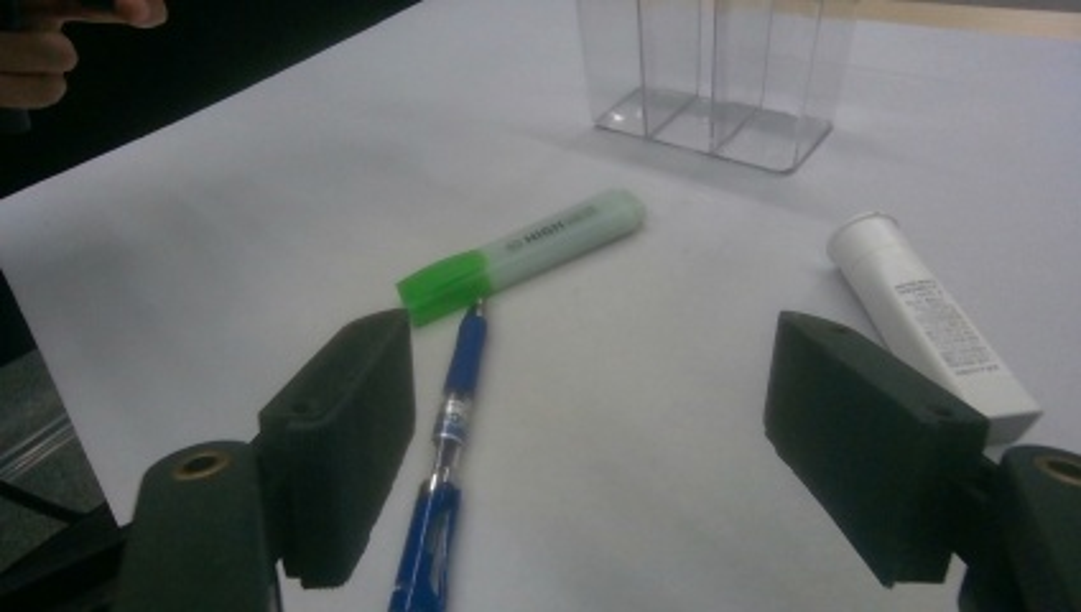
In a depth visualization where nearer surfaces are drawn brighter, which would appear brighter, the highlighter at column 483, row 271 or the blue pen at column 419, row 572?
the blue pen
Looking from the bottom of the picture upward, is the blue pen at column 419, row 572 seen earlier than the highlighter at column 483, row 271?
yes
